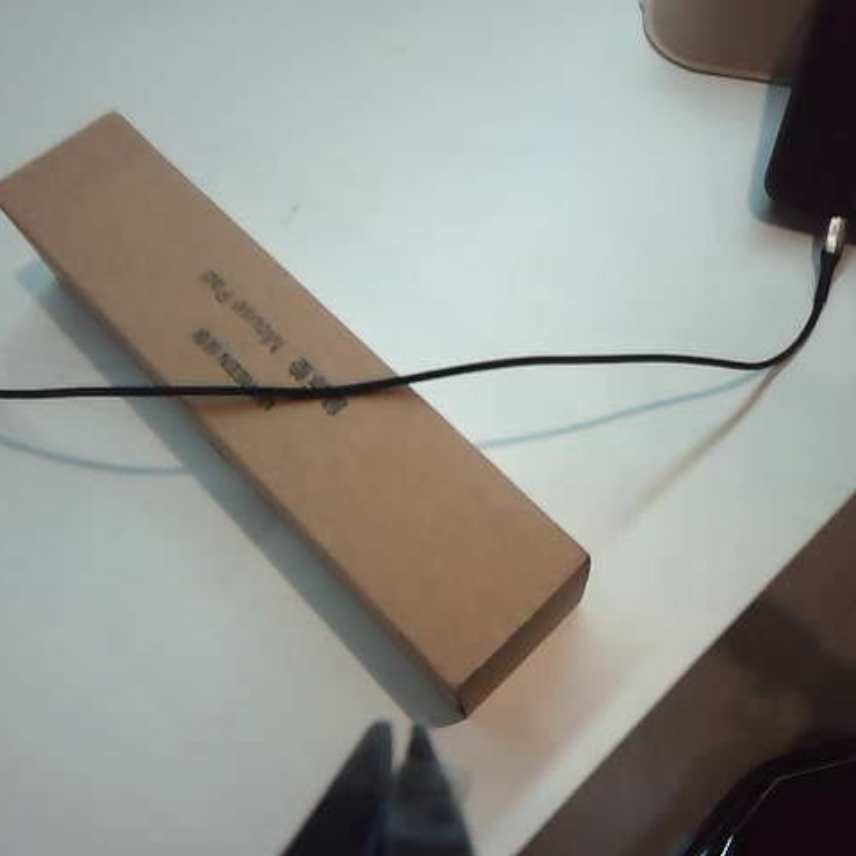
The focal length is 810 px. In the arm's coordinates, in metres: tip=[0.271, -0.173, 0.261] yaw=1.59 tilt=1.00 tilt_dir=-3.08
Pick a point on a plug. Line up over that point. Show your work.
Plug: at (833, 238)
Spot straight below the gripper: (481, 835)
Error right in the picture: about 0.167 m
Error up in the picture: about 0.266 m
Picture right, in the arm's axes = (cos(yaw), sin(yaw)) = (cos(1.59), sin(1.59)) = (-0.019, 1.000)
Picture up, in the arm's axes = (-sin(yaw), cos(yaw)) = (-1.000, -0.019)
Move = error right * picture right + error up * picture up = 0.167 * (-0.019, 1.000) + 0.266 * (-1.000, -0.019) = (-0.269, 0.162) m
New position = tip + move = (0.271, -0.173) + (-0.269, 0.162) = (0.002, -0.011) m
Length of the move = sqrt((-0.269)^2 + 0.162^2) = 0.314 m
Lined up already (within 0.02 m)? 0.314 >= 0.02, so no
